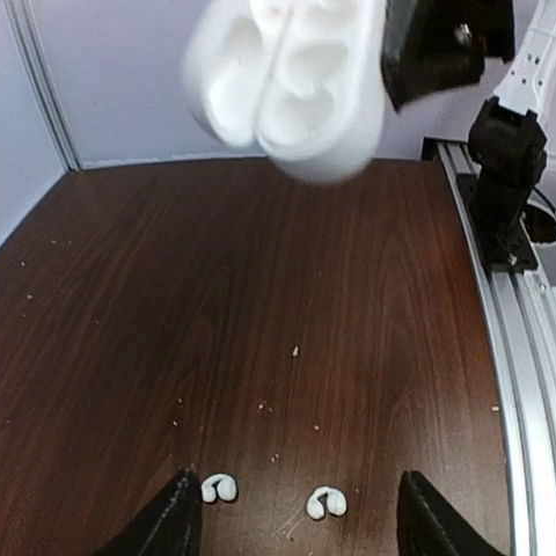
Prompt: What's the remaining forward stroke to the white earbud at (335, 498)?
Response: The white earbud at (335, 498) is 4.2 in ahead.

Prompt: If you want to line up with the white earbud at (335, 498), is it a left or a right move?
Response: Right.

